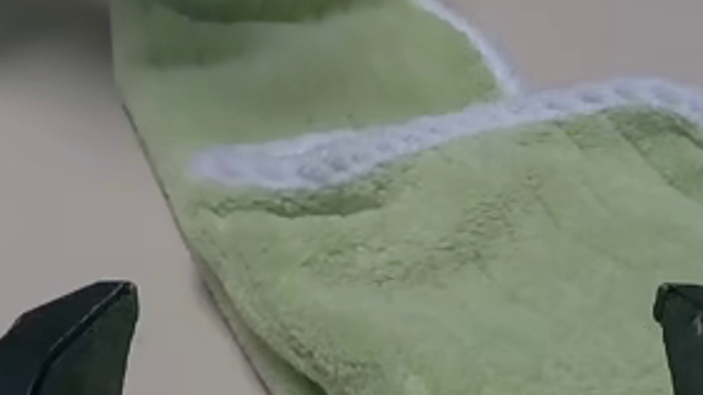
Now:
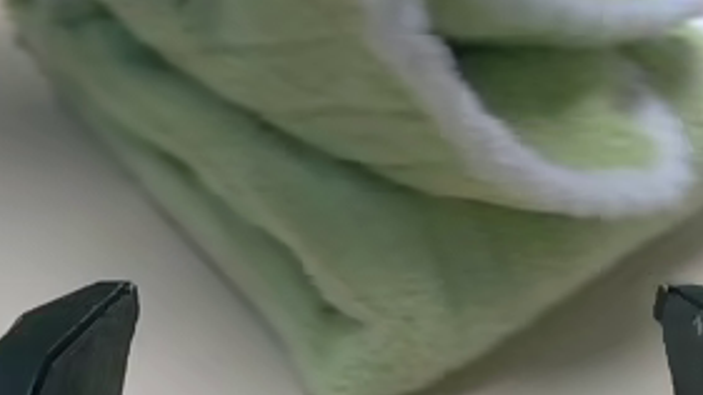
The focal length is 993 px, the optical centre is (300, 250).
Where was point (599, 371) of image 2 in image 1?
out of view
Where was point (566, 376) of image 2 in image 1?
out of view
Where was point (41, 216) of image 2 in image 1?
out of view
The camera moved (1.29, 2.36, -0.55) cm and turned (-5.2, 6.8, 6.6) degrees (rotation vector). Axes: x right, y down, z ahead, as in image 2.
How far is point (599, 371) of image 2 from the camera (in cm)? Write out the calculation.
In image 1: out of view, so can't triangulate
Estimated depth ≈ 19.6 cm
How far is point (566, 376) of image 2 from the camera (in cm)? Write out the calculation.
In image 1: out of view, so can't triangulate
Estimated depth ≈ 19.4 cm
